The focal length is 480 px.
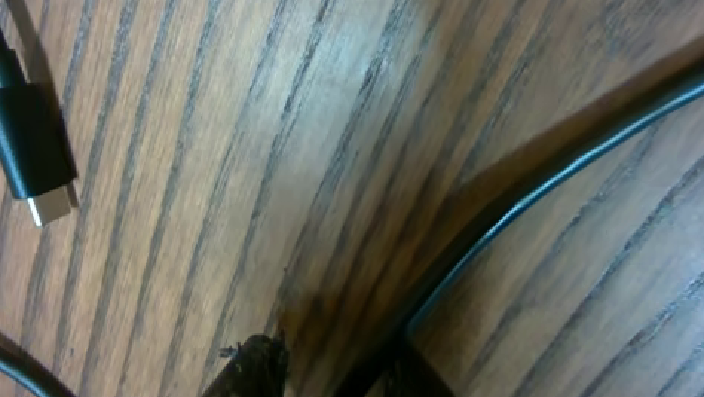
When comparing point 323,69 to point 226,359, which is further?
point 226,359

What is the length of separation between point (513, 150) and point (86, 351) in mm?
112

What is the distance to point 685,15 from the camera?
0.073 m

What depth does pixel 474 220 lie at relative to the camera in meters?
0.089

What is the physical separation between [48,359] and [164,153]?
0.229ft

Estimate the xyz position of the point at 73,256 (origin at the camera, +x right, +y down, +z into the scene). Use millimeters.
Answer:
(-66, 14, 113)

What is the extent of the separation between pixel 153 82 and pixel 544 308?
88 millimetres

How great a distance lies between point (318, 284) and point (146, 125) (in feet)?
0.160

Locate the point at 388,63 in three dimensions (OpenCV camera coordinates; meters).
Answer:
(0.006, -0.024, 0.085)

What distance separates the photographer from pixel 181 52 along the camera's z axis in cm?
9.2

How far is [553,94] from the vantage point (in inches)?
3.17

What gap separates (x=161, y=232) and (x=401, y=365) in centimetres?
6.0

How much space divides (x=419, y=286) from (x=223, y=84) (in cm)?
5.5

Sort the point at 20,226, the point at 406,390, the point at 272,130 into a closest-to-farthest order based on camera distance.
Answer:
the point at 406,390, the point at 272,130, the point at 20,226

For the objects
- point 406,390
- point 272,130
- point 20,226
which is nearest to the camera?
point 406,390

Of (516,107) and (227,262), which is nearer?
(516,107)

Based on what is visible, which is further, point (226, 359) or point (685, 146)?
point (226, 359)

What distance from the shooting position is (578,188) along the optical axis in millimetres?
84

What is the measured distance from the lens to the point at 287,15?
8.6 centimetres

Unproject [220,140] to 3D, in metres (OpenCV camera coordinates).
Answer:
(-0.026, -0.012, 0.096)

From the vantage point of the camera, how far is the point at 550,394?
9.6 centimetres

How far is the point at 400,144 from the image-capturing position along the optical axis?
0.088m

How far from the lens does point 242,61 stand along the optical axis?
90 mm
